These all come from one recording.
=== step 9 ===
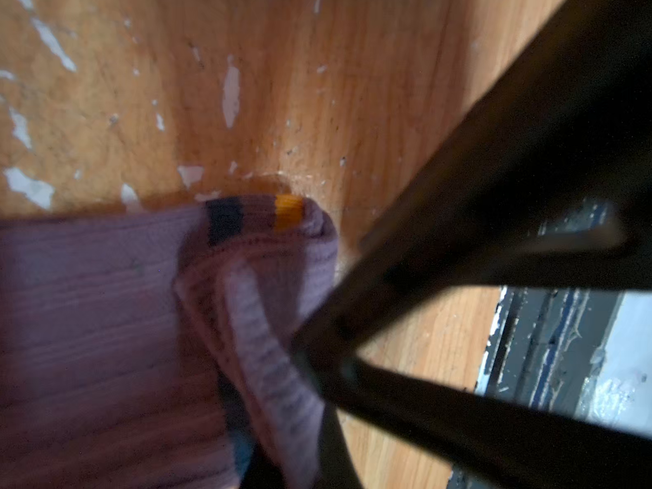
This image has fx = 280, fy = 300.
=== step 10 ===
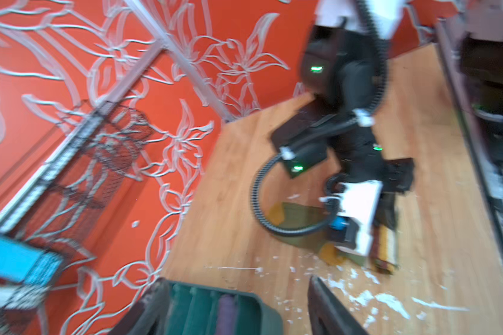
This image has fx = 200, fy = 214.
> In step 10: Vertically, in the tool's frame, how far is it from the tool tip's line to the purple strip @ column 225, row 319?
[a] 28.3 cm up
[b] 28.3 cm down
b
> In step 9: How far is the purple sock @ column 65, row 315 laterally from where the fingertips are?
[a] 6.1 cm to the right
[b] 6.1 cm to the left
b
